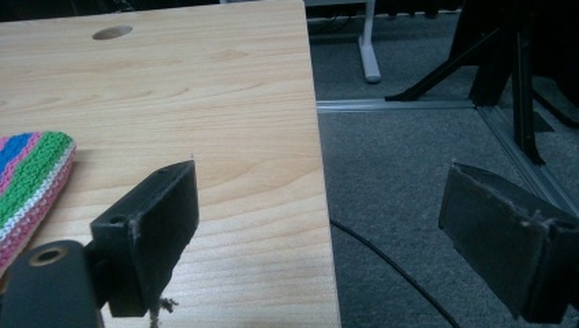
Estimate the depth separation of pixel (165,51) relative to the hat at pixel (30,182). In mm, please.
approx. 166 mm
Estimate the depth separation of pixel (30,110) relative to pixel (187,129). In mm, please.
approx. 37 mm
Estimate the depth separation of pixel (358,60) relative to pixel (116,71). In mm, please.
approx. 1266 mm
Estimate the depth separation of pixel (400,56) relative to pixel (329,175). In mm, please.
approx. 580 mm
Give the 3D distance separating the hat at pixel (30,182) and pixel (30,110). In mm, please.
approx. 137 mm
